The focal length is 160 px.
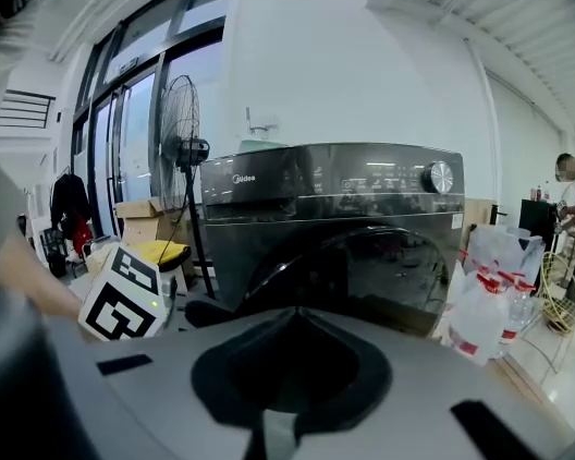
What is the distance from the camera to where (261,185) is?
0.298m

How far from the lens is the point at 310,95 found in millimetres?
890

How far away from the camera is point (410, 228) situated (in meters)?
0.278

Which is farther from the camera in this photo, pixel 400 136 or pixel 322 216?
pixel 400 136

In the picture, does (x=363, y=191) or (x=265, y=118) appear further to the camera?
(x=265, y=118)

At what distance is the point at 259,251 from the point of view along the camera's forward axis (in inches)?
13.07

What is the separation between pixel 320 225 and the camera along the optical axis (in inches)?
11.63

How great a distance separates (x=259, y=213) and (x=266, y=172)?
0.076 meters

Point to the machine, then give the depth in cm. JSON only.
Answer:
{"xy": [327, 194], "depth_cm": 28.2}

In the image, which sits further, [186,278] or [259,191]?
[186,278]

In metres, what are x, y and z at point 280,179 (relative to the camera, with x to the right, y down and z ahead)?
(-0.013, -0.091, 0.289)

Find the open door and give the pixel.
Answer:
(370, 271)

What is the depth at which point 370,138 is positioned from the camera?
0.913 meters

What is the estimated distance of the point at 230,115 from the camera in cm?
97.2

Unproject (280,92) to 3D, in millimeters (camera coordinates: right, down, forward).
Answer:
(-58, -915, 904)

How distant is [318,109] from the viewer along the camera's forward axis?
0.909 m

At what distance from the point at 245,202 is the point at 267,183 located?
5.6 centimetres

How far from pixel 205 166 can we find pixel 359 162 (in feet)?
1.000

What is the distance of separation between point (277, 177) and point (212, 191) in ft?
0.456
